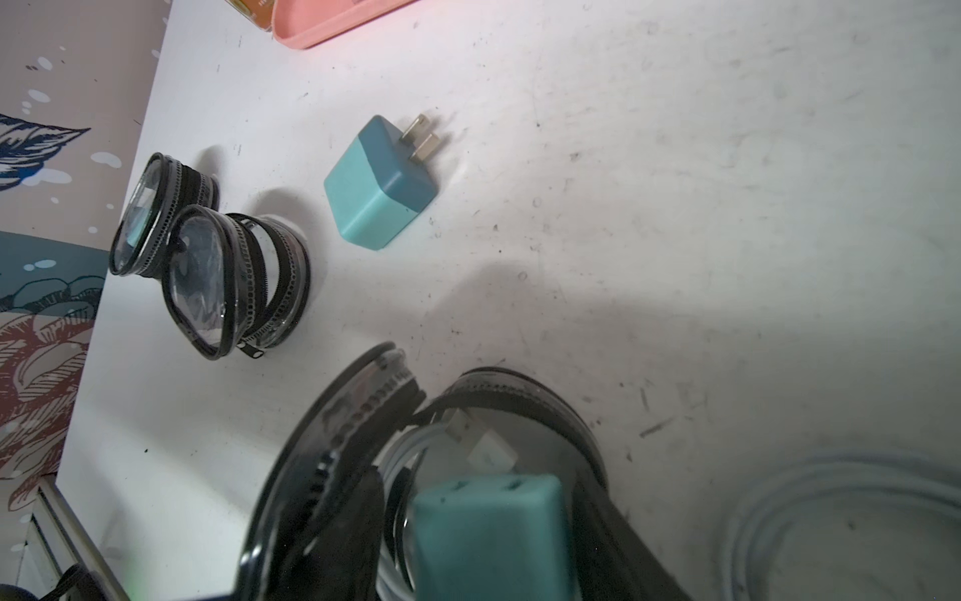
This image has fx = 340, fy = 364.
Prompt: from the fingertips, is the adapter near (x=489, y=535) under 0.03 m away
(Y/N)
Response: Y

